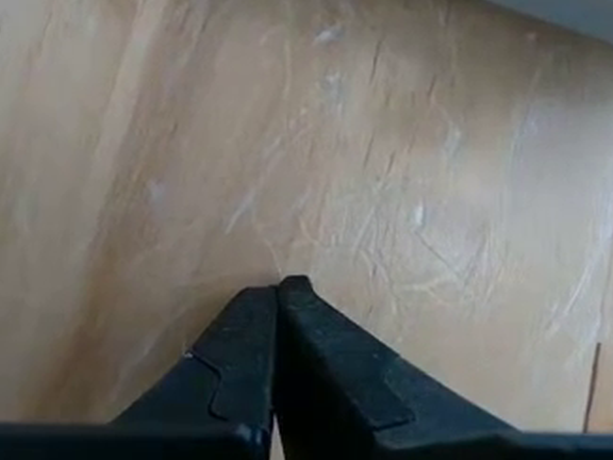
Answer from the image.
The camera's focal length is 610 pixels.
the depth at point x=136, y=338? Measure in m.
0.096 m
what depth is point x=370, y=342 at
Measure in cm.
8.2 cm
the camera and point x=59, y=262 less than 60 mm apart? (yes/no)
no
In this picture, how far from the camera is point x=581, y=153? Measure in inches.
6.3 in
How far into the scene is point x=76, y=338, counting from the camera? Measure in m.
0.090 m
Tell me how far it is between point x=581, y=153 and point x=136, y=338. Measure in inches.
4.7 in
